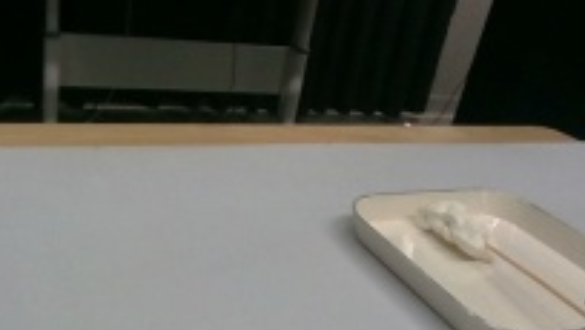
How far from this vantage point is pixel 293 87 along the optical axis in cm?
200.8

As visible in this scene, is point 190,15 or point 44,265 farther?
point 190,15

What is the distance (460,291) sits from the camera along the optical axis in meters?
0.36

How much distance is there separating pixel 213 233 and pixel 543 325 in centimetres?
18.9

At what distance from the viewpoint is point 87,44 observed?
1.77 metres

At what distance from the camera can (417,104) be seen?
270.2 centimetres

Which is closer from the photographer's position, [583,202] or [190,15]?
[583,202]

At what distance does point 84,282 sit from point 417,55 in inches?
95.21

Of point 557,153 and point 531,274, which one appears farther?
point 557,153

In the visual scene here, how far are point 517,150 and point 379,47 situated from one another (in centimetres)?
191.3

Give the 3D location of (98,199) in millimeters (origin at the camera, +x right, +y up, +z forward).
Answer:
(-120, -21, 377)

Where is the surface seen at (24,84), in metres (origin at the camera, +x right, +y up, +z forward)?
(-0.762, 0.229, 1.728)

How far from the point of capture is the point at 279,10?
6.609 ft

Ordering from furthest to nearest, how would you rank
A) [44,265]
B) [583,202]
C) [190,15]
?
[190,15]
[583,202]
[44,265]

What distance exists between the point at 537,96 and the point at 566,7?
0.610 feet

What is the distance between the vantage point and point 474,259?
1.309 feet

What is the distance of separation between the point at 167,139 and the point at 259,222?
0.616 feet

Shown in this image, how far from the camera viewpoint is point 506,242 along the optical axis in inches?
16.96

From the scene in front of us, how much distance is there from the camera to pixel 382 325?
1.027 ft

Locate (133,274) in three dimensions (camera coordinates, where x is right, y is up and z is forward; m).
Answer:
(-0.082, -0.056, 0.311)

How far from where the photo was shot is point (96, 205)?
36.8 centimetres

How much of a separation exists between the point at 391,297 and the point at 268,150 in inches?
7.96

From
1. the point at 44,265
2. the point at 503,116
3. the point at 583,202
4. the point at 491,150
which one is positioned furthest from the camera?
the point at 503,116
